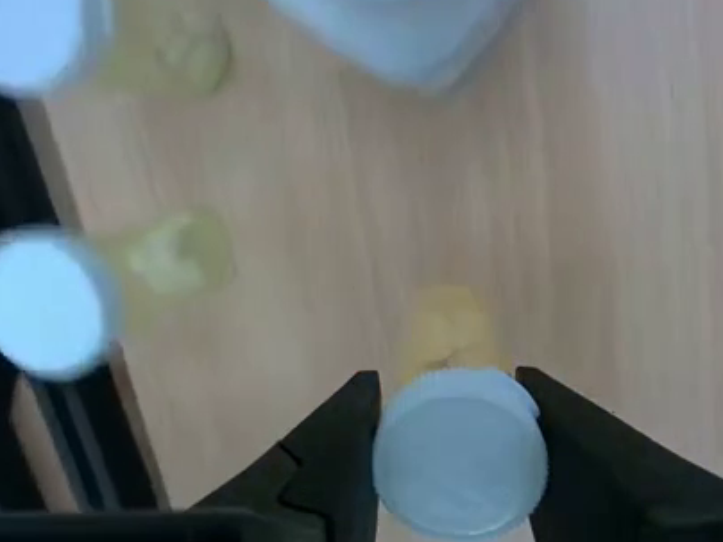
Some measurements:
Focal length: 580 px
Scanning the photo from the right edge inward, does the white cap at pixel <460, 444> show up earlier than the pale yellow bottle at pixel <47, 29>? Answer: yes
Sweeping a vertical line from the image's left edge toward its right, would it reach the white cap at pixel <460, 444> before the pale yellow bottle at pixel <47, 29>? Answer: no
